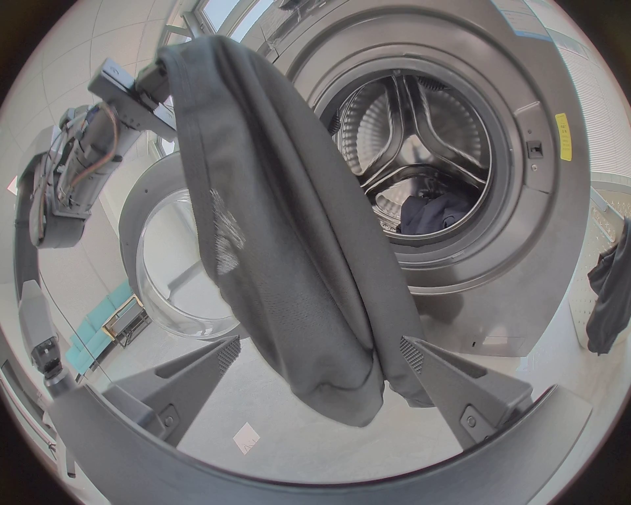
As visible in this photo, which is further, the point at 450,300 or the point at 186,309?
the point at 186,309

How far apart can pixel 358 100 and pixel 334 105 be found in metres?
0.300

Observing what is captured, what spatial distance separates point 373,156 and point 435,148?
0.612 ft

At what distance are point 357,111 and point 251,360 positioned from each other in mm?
989

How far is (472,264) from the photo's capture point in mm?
216

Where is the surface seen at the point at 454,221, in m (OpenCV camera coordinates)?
(0.261, -0.058, 0.264)

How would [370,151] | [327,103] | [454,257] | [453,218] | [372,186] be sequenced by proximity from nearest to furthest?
[327,103]
[454,257]
[453,218]
[370,151]
[372,186]

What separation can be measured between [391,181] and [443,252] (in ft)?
1.099

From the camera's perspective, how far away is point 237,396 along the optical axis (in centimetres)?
47.6

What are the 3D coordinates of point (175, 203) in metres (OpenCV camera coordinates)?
(-0.268, -0.093, 0.263)

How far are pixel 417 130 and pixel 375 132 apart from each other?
125mm

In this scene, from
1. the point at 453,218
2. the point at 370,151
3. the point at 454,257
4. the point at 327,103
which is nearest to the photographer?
the point at 327,103

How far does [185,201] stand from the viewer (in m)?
0.268

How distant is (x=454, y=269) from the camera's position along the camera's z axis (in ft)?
0.794

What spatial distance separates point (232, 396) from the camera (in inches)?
18.89

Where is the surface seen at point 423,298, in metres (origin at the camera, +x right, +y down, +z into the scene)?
(0.218, 0.094, 0.306)

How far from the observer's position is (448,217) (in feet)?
0.915

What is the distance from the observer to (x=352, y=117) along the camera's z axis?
434 mm

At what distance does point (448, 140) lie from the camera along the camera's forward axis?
317mm

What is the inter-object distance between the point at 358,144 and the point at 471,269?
472mm

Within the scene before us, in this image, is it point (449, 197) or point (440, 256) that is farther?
point (449, 197)

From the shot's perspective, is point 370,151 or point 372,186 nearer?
point 370,151

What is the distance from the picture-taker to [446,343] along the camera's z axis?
0.333 m
